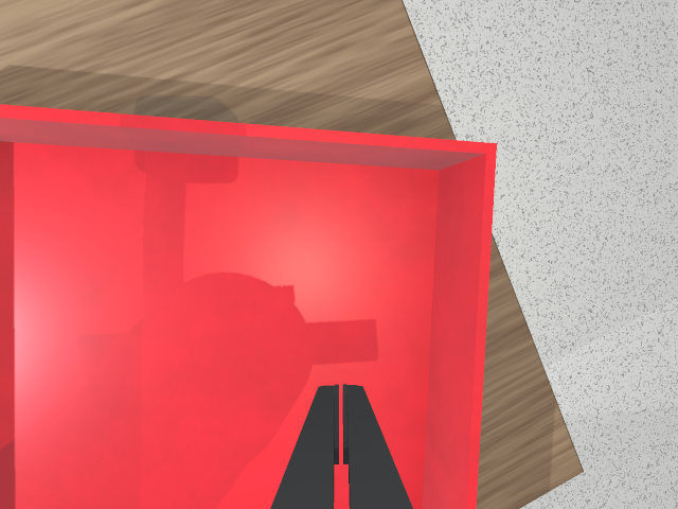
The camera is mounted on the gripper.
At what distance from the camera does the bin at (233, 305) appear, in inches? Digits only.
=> 9.6
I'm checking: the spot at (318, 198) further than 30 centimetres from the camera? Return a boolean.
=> false
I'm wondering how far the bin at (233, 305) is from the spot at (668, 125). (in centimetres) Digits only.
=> 167.7
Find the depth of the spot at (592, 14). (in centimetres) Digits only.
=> 130.9
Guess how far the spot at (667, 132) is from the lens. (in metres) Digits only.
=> 1.379
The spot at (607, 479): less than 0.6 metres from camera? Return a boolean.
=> false
